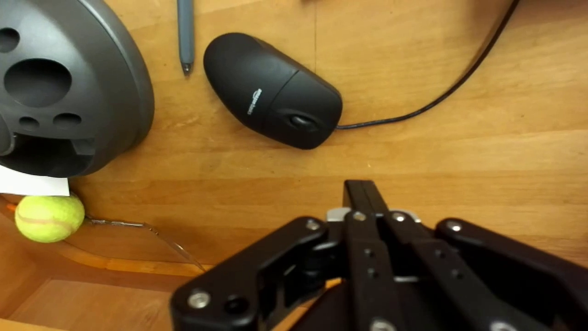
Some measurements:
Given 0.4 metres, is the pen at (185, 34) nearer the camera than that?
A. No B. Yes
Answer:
B
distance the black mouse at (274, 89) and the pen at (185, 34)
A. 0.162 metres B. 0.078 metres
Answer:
B
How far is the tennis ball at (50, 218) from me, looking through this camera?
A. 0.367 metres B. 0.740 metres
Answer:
A
